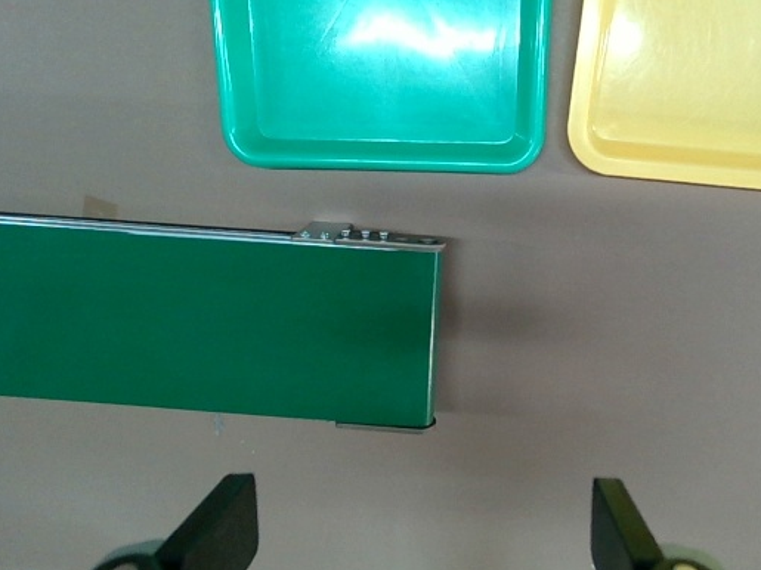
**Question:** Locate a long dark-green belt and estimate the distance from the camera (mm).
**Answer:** (215,319), 446 mm

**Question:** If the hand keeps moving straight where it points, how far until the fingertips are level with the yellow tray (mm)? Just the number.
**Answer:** 299

